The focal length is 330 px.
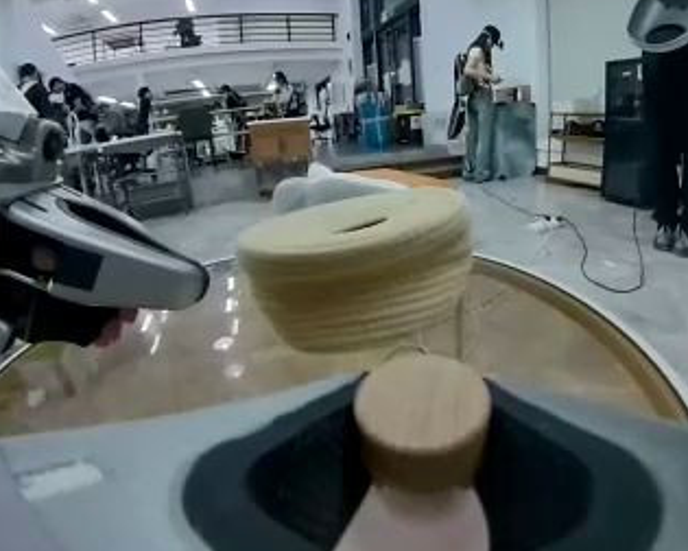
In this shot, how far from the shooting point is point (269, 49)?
24.418ft

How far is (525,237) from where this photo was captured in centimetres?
162.2

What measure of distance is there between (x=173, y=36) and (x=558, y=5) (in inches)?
347.68

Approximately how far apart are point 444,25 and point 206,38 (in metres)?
6.518

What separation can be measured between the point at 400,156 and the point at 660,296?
134.84 inches

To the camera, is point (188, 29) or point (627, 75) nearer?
point (627, 75)

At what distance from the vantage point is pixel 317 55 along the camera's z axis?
765.4 centimetres

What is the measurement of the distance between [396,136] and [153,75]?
6.843m

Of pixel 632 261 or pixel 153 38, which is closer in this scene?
pixel 632 261

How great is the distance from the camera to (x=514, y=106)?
2839 mm

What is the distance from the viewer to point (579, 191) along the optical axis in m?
2.355

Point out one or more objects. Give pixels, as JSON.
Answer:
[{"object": "round wooden lid", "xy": [418, 423]}]

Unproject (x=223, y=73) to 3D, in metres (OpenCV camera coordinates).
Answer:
(-3.439, -5.176, 7.750)

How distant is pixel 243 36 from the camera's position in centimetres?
717.2

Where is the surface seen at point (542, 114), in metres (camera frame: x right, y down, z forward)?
(2.187, -1.772, 2.921)

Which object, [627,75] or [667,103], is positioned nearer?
[667,103]

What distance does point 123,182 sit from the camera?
321.0cm

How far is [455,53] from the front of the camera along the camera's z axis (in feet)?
12.671
